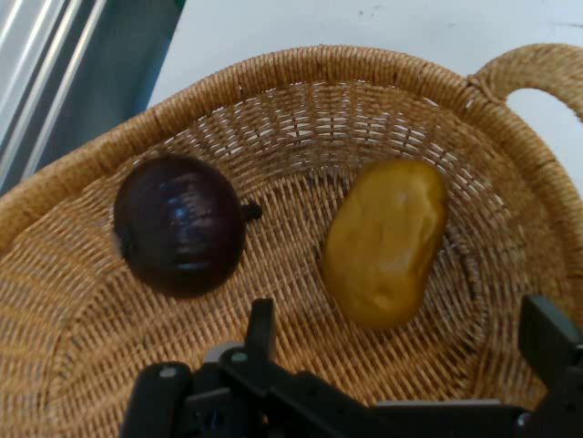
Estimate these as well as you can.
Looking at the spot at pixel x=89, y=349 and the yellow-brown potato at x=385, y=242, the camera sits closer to the yellow-brown potato at x=385, y=242.
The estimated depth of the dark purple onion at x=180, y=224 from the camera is 11 inches.
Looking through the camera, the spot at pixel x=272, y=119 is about 13 inches away.
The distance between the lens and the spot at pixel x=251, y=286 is 13 inches.
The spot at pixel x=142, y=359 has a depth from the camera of 13 inches.
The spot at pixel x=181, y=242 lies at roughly 11 inches from the camera.
